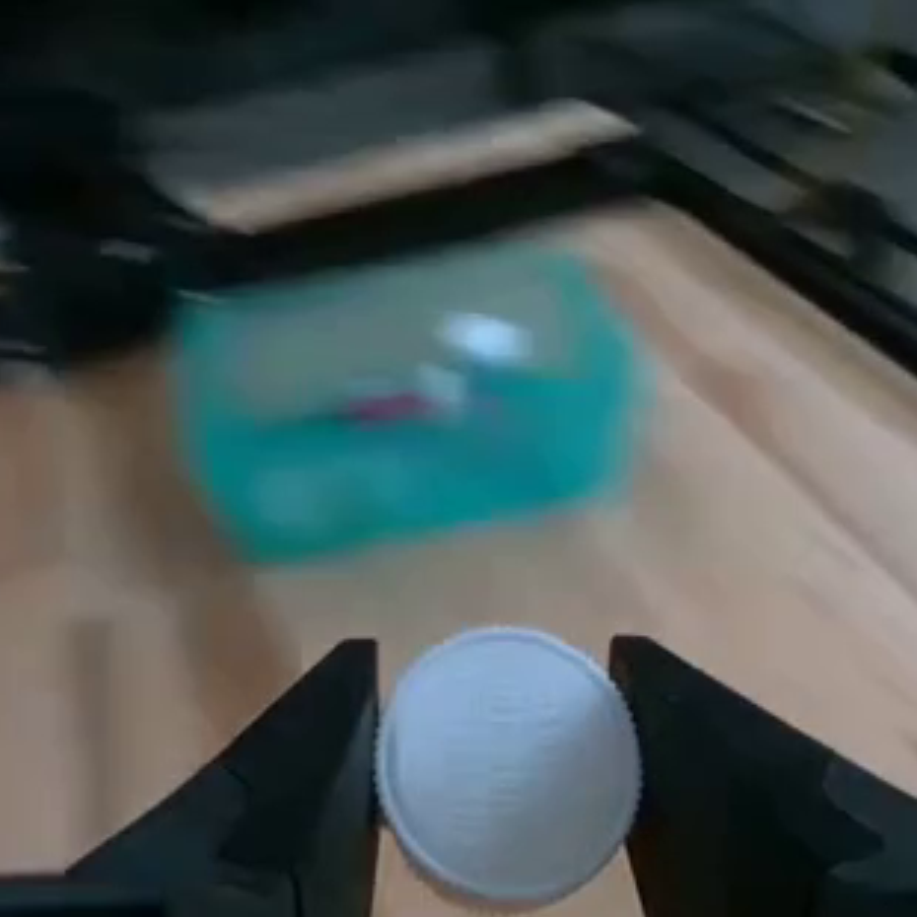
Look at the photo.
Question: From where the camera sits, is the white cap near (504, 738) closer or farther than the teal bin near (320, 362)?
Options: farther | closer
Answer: closer

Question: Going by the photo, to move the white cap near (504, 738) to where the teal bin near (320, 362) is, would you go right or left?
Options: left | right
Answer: left

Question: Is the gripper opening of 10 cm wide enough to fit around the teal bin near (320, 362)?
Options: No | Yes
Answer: No

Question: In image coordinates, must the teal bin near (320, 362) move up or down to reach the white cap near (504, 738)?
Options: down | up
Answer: down

